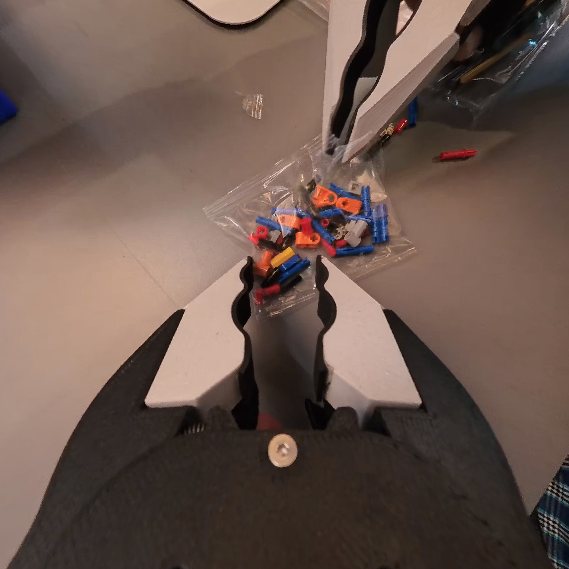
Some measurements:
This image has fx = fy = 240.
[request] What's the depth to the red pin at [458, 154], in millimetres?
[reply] 167 millimetres
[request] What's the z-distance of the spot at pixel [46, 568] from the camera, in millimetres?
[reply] 36 millimetres
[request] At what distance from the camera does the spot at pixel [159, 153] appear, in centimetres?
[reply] 16.9 centimetres
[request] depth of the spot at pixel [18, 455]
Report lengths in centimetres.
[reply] 13.1 centimetres
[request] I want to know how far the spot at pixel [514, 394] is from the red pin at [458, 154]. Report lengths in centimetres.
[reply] 15.9 centimetres
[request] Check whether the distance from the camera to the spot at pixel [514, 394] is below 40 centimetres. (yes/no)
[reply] yes
